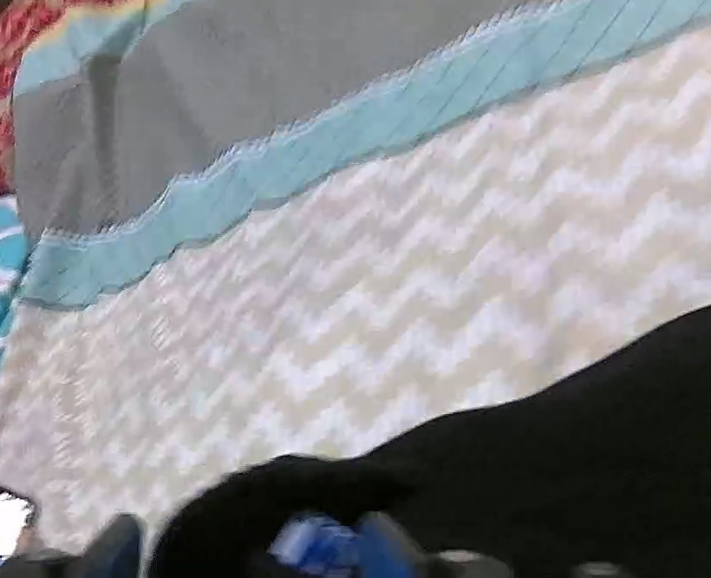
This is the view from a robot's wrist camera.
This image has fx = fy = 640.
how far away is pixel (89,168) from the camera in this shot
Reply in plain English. It's roughly 693 millimetres from the lens.
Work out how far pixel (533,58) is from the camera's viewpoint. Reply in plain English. Close to 345 millimetres.
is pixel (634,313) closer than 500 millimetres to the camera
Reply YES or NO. YES
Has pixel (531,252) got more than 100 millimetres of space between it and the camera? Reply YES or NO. YES
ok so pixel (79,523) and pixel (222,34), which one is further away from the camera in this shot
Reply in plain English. That would be pixel (222,34).
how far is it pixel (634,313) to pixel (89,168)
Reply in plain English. It comes to 637 millimetres.
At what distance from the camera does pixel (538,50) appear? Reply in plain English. 346 millimetres from the camera.
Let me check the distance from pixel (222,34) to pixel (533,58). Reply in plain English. Straight line: 377 millimetres.
